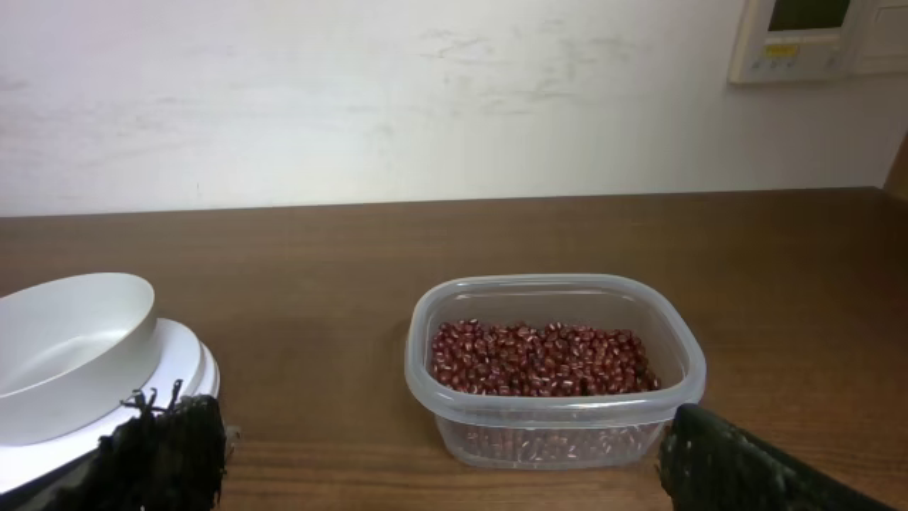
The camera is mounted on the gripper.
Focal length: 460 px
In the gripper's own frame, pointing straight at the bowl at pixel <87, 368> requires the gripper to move down.
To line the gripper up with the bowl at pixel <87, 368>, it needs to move 19.6 centimetres left.
